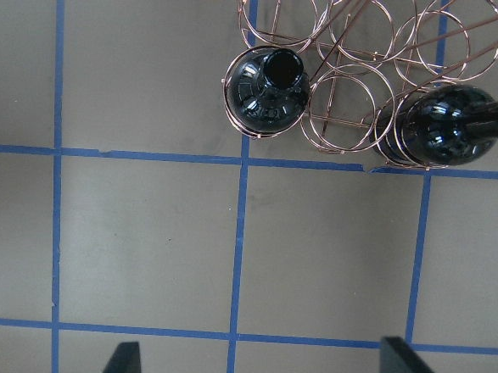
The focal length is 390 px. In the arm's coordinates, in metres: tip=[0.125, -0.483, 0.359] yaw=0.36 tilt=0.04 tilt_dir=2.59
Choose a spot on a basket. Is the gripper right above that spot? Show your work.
Basket: pixel (345, 127)
Going straight down, the gripper lands at: (246, 231)
Offset right in the image ≈ 0.129 m
Offset up in the image ≈ 0.133 m
Image right, in the arm's axes = (cos(yaw), sin(yaw)) = (cos(0.36), sin(0.36)) = (0.936, 0.352)
Image up, in the arm's axes = (-sin(yaw), cos(yaw)) = (-0.352, 0.936)
Move = offset right · image right + offset up · image up = 0.129 · (0.936, 0.352) + 0.133 · (-0.352, 0.936) = (0.074, 0.170) m
New position = tip + move = (0.125, -0.483) + (0.074, 0.170) = (0.199, -0.313) m
Distance to move = √(0.074² + 0.170²) = 0.185 m
Lined up (within 0.02 m)? 0.185 ≥ 0.02, so no
